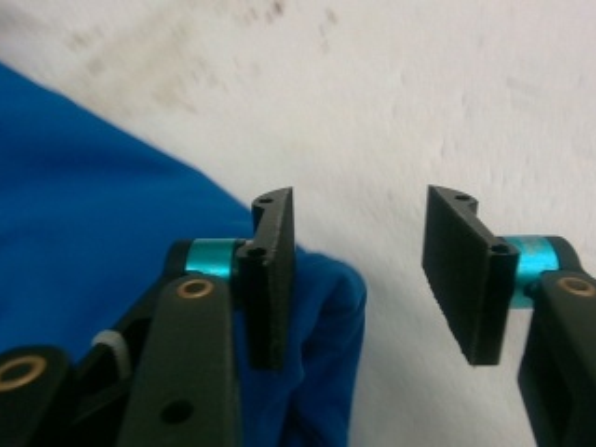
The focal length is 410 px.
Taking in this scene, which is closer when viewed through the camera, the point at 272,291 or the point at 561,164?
the point at 272,291

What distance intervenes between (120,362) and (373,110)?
0.451 ft

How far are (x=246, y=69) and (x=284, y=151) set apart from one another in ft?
0.179

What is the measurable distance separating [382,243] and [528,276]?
0.065 meters

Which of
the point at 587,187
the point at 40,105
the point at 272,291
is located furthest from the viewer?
the point at 40,105

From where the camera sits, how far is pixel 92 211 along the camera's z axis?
169 millimetres

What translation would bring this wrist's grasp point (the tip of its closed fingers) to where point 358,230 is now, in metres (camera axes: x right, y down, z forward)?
(0.007, -0.006, 0.035)

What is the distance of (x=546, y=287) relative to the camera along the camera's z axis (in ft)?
0.225

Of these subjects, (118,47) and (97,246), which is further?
(118,47)

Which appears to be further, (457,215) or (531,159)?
(531,159)

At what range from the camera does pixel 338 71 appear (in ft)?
0.600

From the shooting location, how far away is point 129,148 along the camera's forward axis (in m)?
0.177

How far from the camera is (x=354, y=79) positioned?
0.587 feet

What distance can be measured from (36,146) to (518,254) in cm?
19.8

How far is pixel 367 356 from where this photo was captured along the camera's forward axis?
127 mm

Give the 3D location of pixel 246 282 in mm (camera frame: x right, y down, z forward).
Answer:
(-10, 11, 80)

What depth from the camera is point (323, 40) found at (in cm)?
19.4

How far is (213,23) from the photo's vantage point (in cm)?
21.8

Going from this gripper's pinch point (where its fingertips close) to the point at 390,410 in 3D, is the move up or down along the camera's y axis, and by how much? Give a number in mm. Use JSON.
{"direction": "down", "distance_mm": 47}

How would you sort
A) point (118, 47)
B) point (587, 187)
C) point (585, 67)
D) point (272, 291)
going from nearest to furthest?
point (272, 291) < point (587, 187) < point (585, 67) < point (118, 47)

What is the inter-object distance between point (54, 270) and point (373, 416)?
129mm

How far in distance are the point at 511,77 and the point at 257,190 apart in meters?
0.114

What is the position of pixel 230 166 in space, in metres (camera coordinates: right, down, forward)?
(-0.028, -0.024, 0.173)

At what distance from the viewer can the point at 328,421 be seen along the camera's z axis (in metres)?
0.100

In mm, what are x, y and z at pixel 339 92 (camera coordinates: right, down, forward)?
(19, -58, 178)

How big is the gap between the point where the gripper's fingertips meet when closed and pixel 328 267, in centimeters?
0.9

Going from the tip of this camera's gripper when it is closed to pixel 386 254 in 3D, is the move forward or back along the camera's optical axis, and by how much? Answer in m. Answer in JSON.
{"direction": "forward", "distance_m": 0.029}
